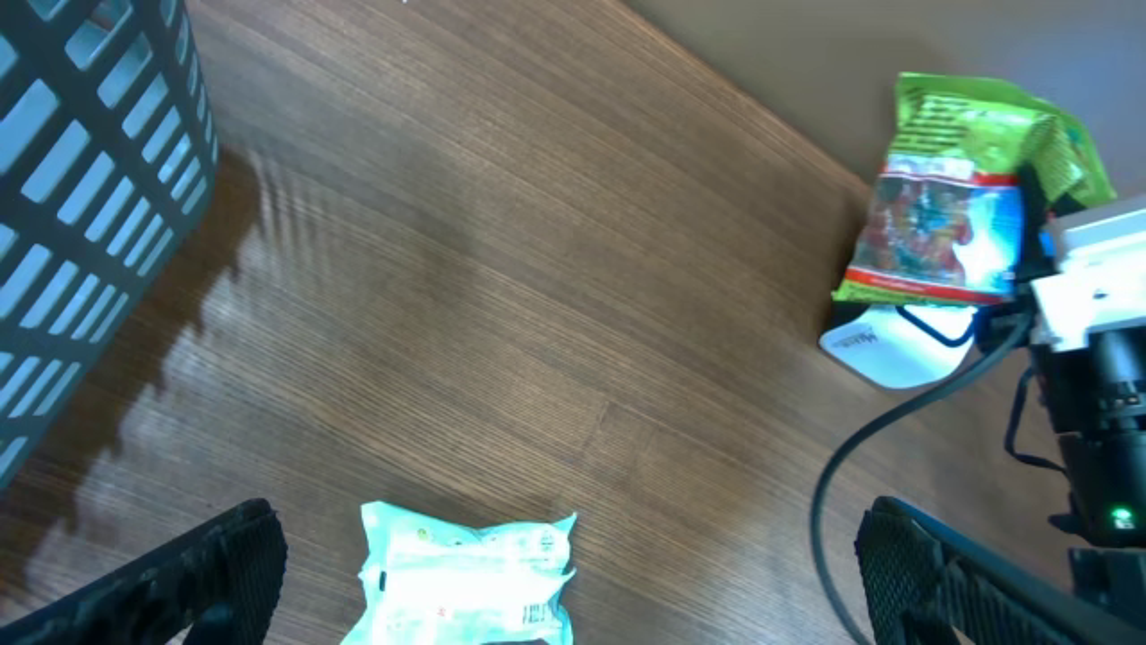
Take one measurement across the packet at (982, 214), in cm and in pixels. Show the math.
True span: about 12.5 cm
Opposite edges: (955, 304), (1020, 90)
Span in pixels = sqrt((1020 - 955)^2 + (304 - 90)^2) = 224 px
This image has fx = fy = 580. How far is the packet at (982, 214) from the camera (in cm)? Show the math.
Distance from the camera = focal length * true span / span in pixels = 580 * 12.5 / 224 = 32.4 cm
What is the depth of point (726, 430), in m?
0.417
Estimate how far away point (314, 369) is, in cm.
33.8
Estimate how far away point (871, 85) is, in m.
0.426
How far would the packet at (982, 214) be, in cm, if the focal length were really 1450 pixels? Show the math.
Distance from the camera = focal length * true span / span in pixels = 1450 * 12.5 / 224 = 80.9 cm
